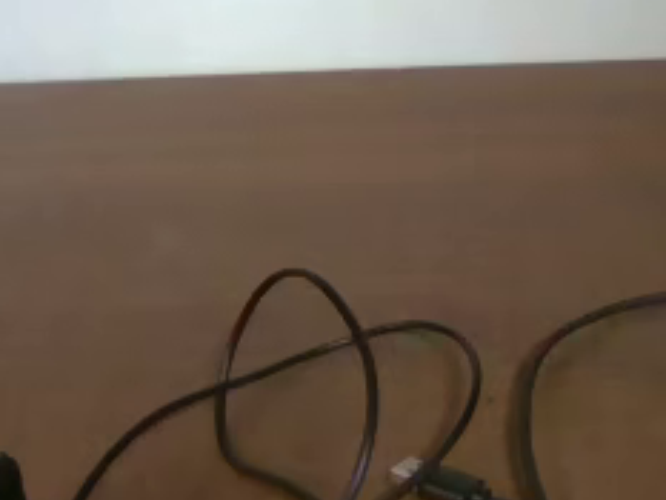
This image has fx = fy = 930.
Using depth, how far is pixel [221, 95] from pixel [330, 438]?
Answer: 31.8 centimeters.
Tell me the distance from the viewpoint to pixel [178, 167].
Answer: 53.4 centimeters.
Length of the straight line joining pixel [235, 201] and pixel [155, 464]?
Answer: 18.0 centimeters.
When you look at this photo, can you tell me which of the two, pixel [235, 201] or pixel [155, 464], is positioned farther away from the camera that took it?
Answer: Pixel [235, 201].
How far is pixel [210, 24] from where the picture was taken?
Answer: 62.2 centimeters.
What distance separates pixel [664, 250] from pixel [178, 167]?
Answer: 27.0 centimeters.
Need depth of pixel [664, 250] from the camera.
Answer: 41.4 centimeters.
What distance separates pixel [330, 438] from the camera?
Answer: 34.6 centimeters.
